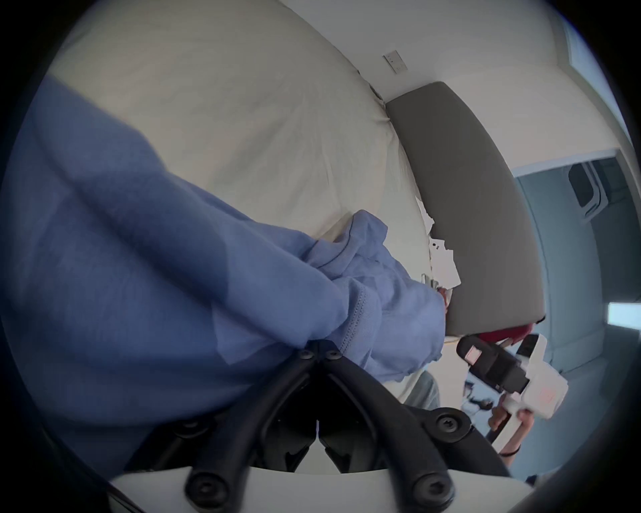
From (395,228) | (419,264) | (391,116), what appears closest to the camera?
(395,228)

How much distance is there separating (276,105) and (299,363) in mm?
198

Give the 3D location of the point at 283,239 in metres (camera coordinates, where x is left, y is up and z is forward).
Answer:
(0.026, 0.012, 0.127)

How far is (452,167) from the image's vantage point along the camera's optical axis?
0.706 metres

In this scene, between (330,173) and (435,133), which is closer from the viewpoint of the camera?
(330,173)

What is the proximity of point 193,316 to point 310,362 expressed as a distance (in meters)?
0.059

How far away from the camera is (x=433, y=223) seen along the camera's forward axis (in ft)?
2.484

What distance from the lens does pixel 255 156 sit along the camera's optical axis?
109 mm

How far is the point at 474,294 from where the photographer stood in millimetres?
595

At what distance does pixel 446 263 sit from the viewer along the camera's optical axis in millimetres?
672

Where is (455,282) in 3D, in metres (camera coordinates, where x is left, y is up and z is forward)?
(-0.548, -0.102, 0.647)

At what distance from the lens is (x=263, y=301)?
0.089m

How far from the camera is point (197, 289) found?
0.245 feet

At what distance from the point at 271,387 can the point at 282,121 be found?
0.185 meters

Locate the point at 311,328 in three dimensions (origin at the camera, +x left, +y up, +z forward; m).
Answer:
(0.006, -0.040, 0.104)

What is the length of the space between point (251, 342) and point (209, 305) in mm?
29

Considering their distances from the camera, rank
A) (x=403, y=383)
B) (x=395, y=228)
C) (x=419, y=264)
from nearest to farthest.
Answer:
(x=403, y=383) → (x=395, y=228) → (x=419, y=264)

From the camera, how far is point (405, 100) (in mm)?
905

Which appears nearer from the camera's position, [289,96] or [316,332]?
[316,332]

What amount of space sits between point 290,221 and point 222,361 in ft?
0.319

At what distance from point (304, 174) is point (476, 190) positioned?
2.886 ft

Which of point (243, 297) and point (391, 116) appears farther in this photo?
point (391, 116)

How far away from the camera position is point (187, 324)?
7.0 centimetres
